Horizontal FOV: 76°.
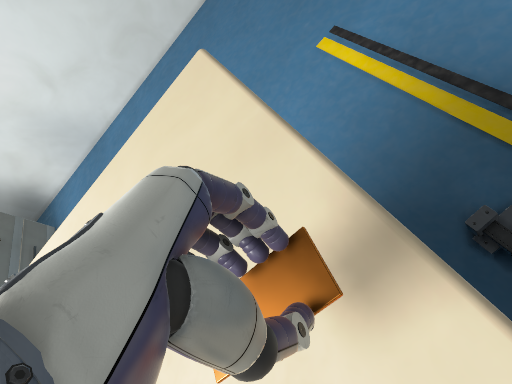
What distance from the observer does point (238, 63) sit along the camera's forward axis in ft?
6.704

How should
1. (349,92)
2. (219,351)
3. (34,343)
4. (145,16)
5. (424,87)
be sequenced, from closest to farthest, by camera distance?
1. (34,343)
2. (219,351)
3. (424,87)
4. (349,92)
5. (145,16)

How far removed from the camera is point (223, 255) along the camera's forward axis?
0.207 m

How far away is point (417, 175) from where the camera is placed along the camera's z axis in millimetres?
1080

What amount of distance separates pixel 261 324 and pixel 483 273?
3.223ft

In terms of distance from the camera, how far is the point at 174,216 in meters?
0.109

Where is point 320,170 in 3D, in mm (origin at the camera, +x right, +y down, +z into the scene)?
(64, -21, 325)

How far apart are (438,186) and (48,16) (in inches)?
109.26

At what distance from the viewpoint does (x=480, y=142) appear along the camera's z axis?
99.9 centimetres

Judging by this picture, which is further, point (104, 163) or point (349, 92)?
point (104, 163)

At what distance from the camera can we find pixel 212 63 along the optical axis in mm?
550

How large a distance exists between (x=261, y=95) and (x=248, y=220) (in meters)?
1.674

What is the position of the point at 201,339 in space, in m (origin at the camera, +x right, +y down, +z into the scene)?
(-0.016, 0.044, 0.097)

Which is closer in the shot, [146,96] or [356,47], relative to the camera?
[356,47]

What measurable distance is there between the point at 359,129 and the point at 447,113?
0.305 metres

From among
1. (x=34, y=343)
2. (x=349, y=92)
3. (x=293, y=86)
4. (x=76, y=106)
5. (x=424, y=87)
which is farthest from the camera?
(x=76, y=106)

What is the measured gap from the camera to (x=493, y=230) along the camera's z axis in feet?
2.819

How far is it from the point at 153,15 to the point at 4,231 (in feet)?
6.686

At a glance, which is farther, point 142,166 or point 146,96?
point 146,96

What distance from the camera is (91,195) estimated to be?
65.2cm

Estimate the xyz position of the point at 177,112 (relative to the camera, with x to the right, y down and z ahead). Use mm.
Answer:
(-135, -136, 561)

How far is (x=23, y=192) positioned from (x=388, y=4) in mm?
3290

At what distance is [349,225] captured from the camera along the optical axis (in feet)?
0.930
